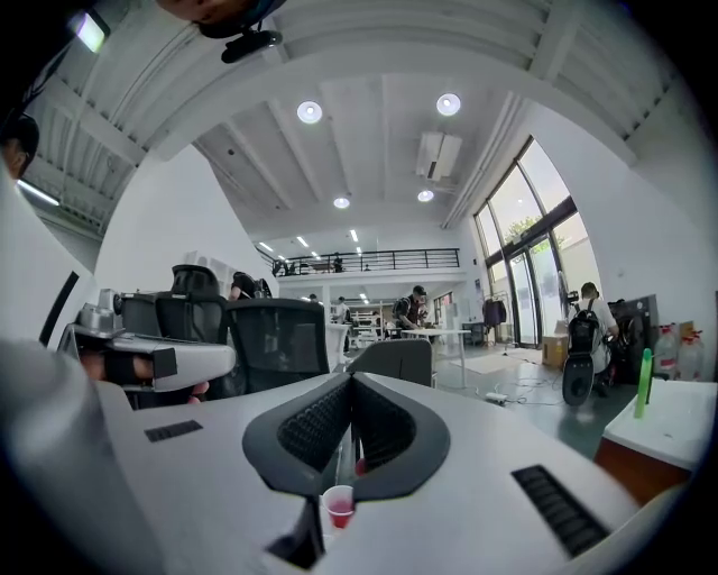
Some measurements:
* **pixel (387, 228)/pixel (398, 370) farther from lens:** Pixel (387, 228).
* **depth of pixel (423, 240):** 5.38 metres.
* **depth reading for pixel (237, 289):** 1.71 metres.
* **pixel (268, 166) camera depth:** 3.75 metres.
